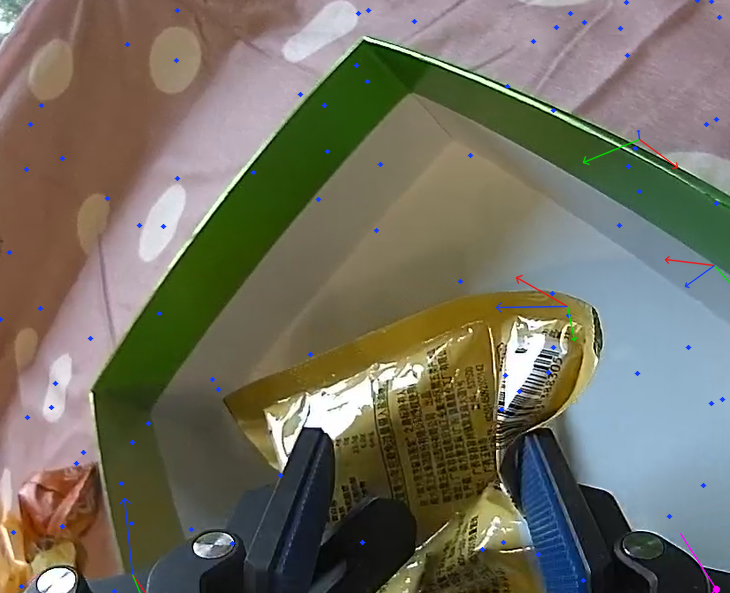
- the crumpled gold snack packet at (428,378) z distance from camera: 13 cm
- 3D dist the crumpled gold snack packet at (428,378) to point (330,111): 13 cm
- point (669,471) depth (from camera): 13 cm
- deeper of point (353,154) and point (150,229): point (150,229)
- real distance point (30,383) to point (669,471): 60 cm
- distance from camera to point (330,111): 21 cm
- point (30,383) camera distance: 52 cm
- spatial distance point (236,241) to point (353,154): 6 cm
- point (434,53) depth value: 30 cm
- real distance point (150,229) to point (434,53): 27 cm
